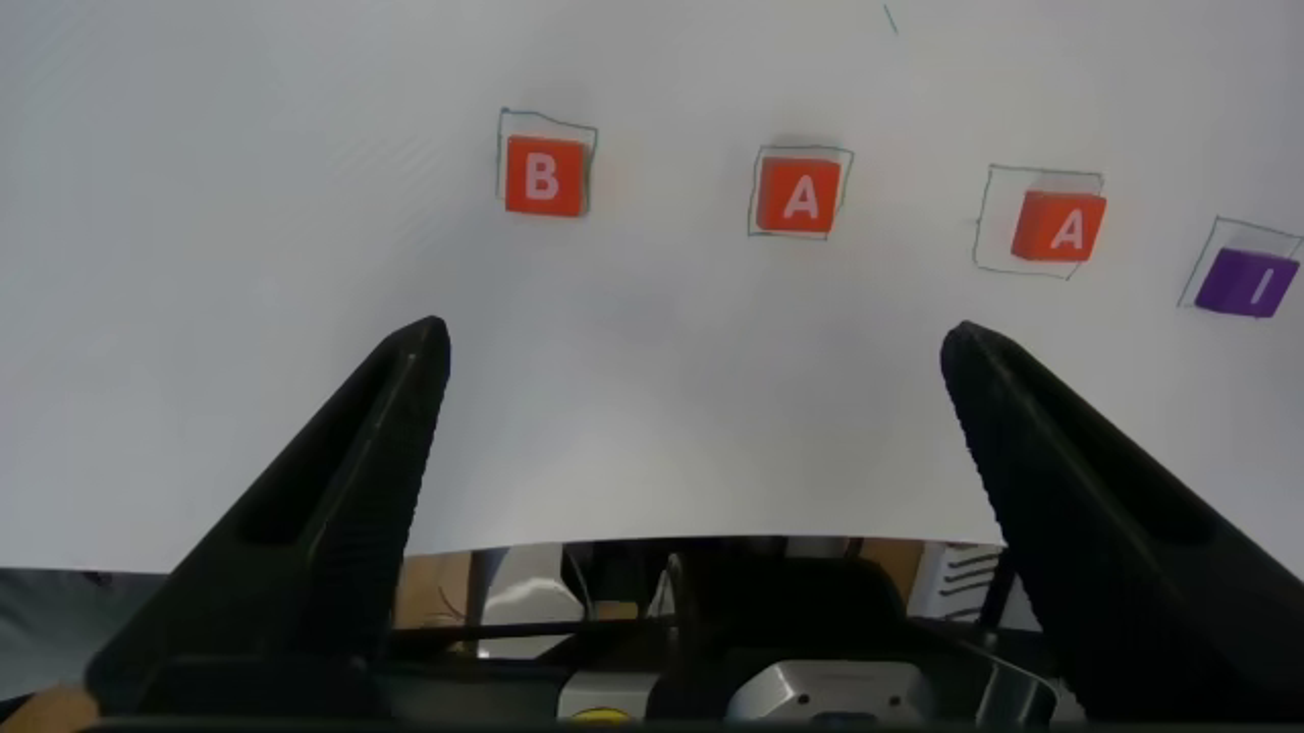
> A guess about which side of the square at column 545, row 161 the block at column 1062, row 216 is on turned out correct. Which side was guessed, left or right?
Right
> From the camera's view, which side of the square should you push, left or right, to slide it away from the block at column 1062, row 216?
Right
